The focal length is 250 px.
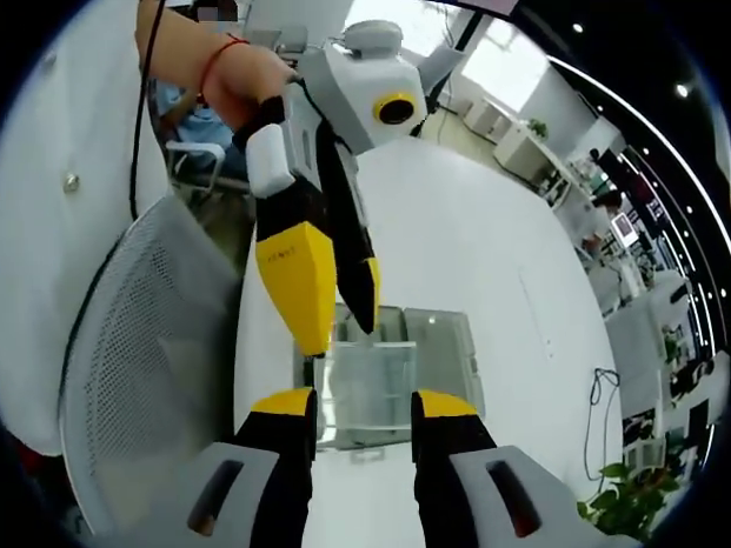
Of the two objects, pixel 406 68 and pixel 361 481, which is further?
pixel 361 481

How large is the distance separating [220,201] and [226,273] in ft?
3.822

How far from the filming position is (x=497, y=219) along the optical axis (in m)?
0.623

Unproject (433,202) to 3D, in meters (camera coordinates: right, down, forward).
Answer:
(0.155, -0.163, 0.538)

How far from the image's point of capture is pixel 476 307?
1.356 ft

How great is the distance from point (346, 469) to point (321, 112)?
0.330 metres

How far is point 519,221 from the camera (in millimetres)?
685

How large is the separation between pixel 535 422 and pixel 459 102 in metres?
5.212

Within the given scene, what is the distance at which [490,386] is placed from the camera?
33.6 cm

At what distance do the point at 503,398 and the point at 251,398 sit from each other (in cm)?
37.6

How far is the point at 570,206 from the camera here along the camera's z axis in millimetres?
1503

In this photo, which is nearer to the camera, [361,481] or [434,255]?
[361,481]

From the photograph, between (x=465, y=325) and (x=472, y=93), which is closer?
(x=465, y=325)

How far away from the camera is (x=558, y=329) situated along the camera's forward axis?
1.584ft

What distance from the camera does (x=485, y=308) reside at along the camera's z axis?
0.420 m

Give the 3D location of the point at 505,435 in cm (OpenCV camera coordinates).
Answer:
(22.9, 26.1, 29.5)

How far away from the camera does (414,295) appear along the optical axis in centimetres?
38.0
